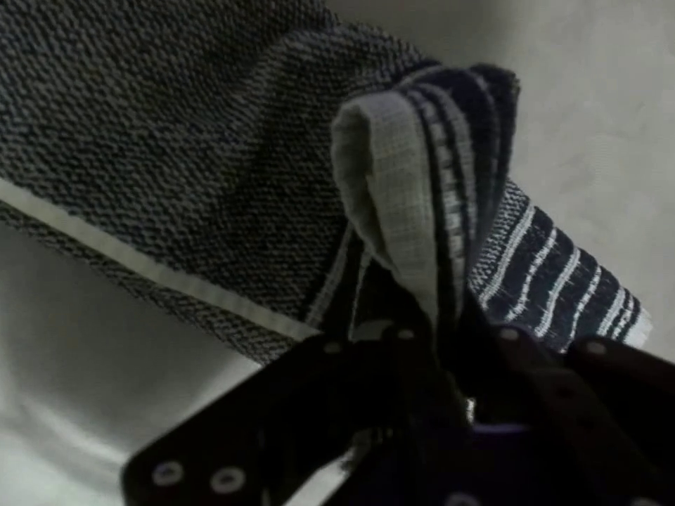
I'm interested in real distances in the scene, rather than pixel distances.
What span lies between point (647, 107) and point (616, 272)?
106 mm

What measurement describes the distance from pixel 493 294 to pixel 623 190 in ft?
0.484

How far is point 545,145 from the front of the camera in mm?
300

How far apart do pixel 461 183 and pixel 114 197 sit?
0.110m

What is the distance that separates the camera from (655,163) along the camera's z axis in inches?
13.10

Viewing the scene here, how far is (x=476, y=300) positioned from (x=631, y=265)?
234mm

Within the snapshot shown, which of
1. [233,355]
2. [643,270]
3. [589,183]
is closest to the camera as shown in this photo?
[233,355]

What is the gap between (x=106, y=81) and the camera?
0.175 metres

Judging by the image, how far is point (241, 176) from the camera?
0.606ft

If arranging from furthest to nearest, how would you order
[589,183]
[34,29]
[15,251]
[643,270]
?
1. [643,270]
2. [589,183]
3. [15,251]
4. [34,29]

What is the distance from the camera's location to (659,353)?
34.7cm

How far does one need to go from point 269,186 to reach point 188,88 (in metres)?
0.047

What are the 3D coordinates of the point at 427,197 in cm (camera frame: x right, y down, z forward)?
(2.4, -1.5, 13.8)

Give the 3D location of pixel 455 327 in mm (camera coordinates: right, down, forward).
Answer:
(34, 22, 148)

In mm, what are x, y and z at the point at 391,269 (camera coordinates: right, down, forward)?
(16, 5, 149)

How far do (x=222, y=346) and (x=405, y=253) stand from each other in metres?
0.127

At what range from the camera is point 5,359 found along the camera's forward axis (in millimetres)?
208

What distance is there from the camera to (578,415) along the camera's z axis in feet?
0.299

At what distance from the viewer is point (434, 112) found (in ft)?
0.464

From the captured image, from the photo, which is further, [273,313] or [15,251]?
[15,251]

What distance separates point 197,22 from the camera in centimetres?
19.5

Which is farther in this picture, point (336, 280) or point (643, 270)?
point (643, 270)

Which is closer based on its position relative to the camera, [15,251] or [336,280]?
[336,280]
